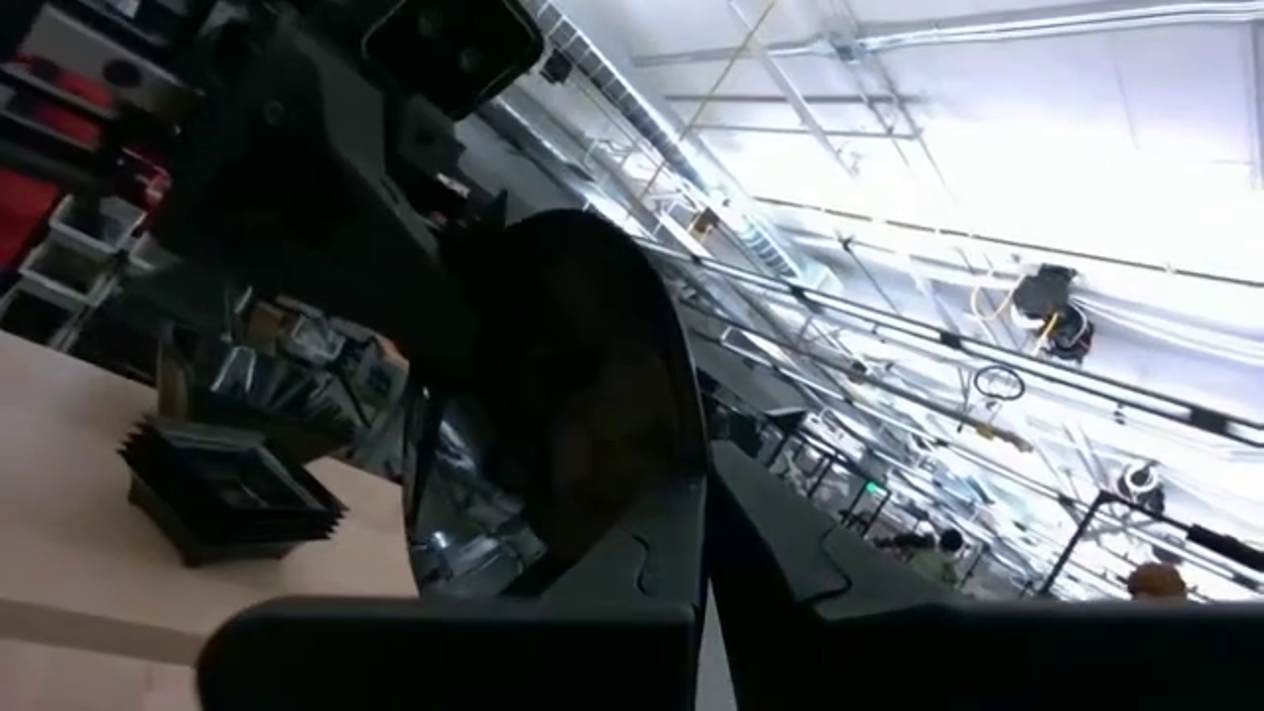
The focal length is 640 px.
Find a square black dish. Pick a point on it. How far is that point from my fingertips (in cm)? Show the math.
Where the fingertips would meet: pixel (697, 467), depth ≈ 10.9 cm
Square black dish: pixel (234, 502), depth ≈ 23.3 cm
Forward = object depth - fingertip depth = 23.3 - 10.9 = 12.4 cm
Right of the fingertips ≈ -15.8 cm
Down from the fingertips ≈ 3.4 cm
Distance = sqrt(forward^2 + right^2 + down^2) = sqrt(12.4^2 + (-15.8)^2 + 3.4^2) = 20.4 cm
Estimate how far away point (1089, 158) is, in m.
2.76
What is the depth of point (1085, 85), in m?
2.48
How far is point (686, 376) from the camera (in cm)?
11.5
